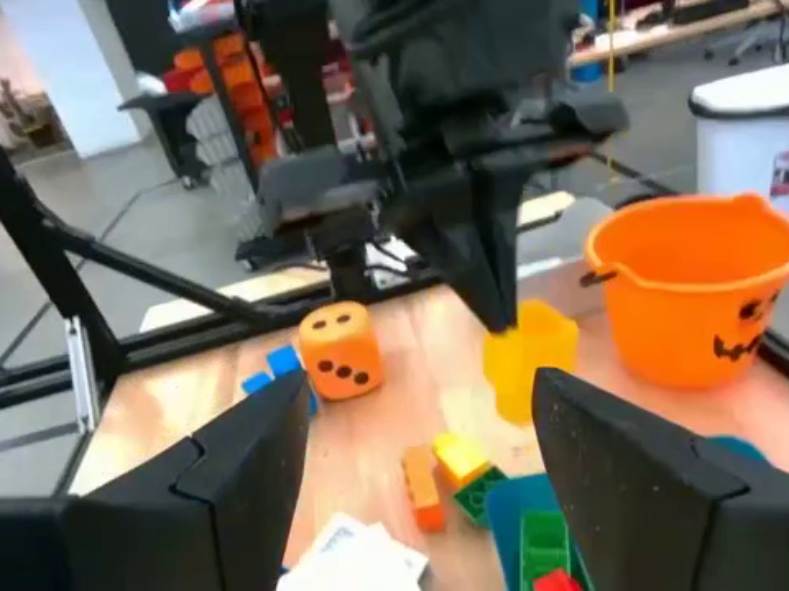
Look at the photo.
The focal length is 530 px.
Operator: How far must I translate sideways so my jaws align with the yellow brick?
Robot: Right by 6.6 cm.
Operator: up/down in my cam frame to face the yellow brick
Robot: Down.
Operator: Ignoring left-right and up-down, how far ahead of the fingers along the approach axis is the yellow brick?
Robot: 28.2 cm.
